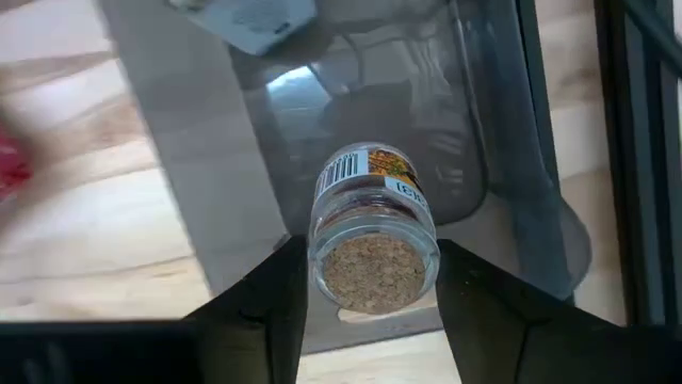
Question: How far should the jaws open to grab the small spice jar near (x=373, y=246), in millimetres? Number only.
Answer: 37

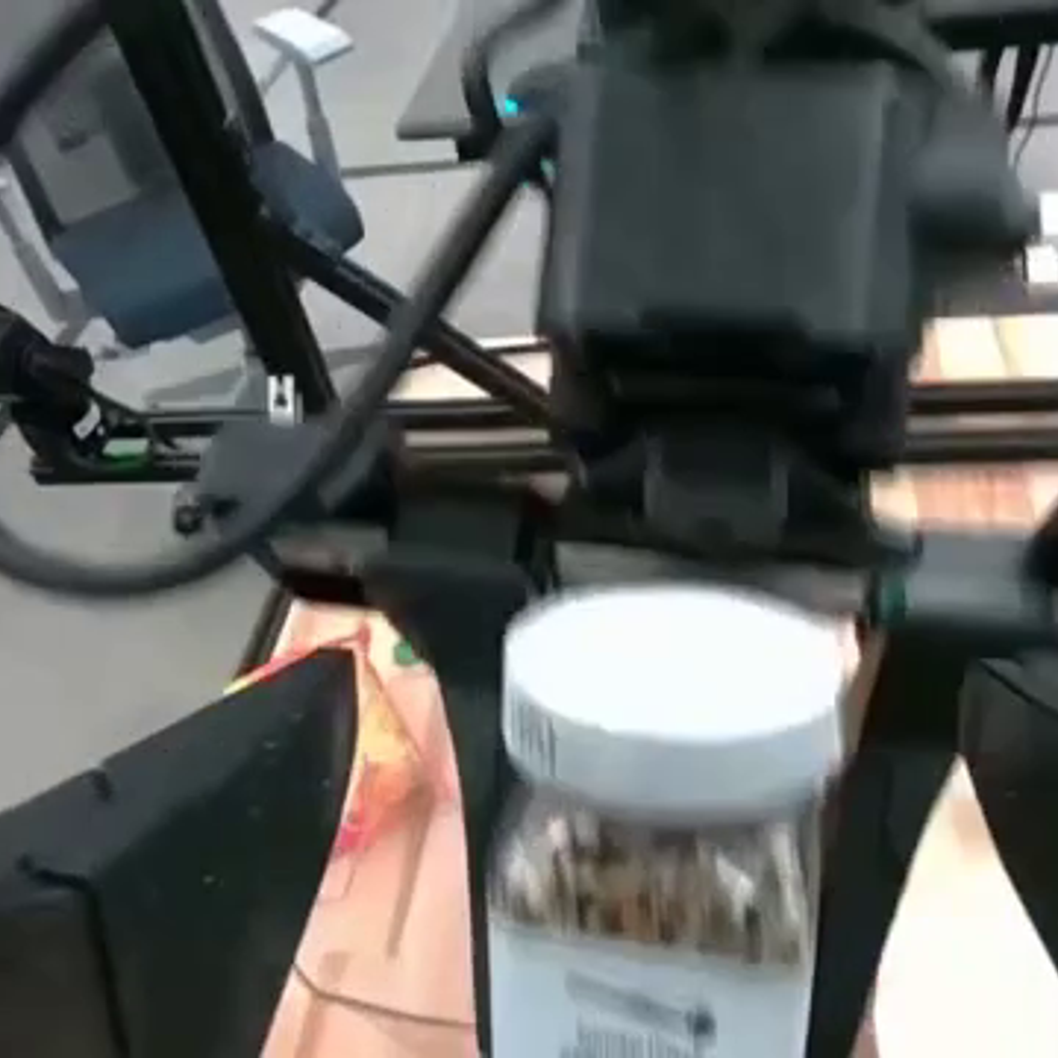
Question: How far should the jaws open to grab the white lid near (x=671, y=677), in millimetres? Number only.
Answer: 41

